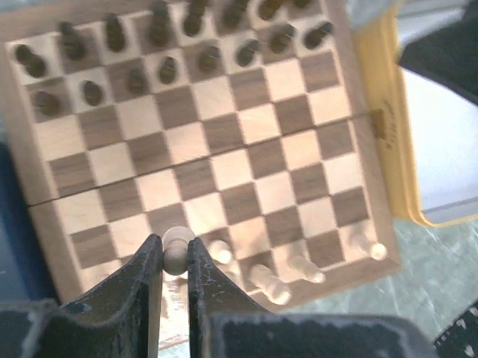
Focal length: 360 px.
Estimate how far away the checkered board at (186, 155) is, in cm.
29.4
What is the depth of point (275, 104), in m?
0.29
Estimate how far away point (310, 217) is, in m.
0.30
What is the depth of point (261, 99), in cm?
28.7
